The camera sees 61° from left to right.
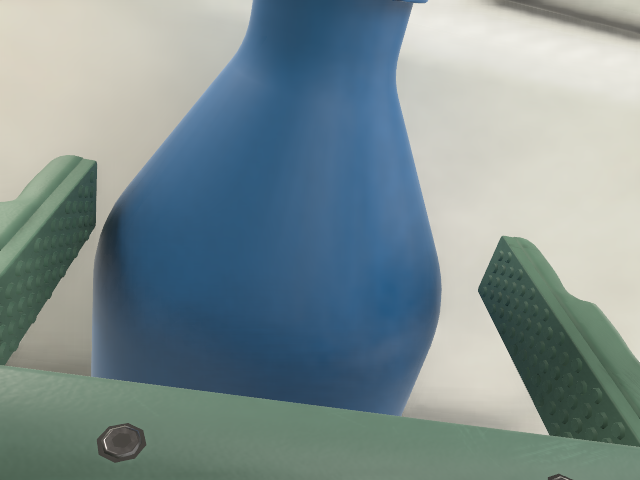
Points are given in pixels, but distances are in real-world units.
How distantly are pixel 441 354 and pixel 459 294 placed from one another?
0.135 feet

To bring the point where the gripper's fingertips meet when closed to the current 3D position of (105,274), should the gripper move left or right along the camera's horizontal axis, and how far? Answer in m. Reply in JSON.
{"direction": "left", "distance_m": 0.047}

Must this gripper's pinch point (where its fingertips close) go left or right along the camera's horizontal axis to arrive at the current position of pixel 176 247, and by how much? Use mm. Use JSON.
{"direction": "left", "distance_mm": 27}

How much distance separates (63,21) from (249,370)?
168mm

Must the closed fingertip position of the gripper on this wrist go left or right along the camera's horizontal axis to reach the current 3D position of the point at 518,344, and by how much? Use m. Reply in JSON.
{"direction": "right", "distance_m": 0.054}

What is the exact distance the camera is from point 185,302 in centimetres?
11.7

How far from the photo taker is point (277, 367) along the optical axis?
0.385ft

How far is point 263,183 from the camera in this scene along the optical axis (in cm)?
11.6

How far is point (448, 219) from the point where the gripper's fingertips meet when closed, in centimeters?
12.7

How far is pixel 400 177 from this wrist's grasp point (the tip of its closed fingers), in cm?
3.5

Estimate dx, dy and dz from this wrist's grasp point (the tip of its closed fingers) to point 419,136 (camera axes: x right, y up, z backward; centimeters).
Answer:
(4.8, 4.3, -8.7)

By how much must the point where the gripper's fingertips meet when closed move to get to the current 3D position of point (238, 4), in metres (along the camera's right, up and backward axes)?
(-0.027, 0.088, -0.059)

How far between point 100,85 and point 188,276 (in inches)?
5.54

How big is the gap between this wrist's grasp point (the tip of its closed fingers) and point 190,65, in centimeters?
10.7

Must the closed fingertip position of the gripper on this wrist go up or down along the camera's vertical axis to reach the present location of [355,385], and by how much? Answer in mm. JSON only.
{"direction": "down", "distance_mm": 36}

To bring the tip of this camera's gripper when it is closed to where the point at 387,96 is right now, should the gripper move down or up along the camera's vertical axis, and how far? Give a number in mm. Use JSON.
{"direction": "up", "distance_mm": 30}

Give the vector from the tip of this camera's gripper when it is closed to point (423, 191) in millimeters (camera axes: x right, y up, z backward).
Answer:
(53, 20, -100)

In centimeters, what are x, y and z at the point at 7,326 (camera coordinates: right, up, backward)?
(-5.7, -1.6, -10.0)

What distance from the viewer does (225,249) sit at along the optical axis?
0.382ft

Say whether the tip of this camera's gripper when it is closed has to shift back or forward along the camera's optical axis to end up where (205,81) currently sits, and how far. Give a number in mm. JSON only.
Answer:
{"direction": "forward", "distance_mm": 71}
